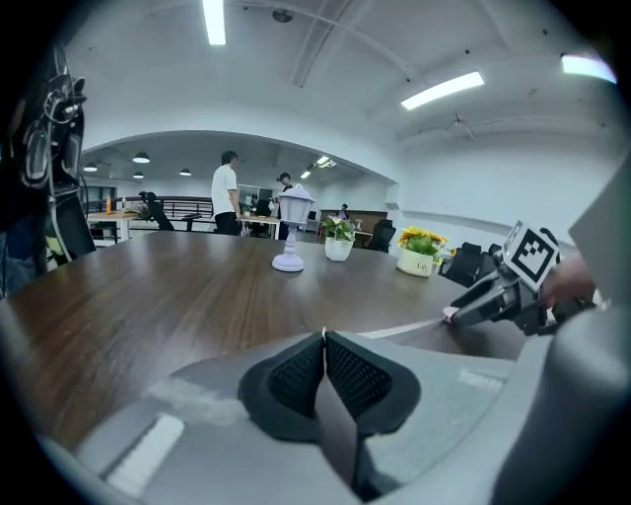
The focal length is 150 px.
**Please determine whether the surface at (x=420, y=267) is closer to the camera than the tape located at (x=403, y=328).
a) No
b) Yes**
a

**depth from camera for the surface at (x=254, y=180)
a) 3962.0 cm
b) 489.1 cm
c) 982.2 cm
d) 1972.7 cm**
b

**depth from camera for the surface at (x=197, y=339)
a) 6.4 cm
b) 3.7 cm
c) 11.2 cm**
c

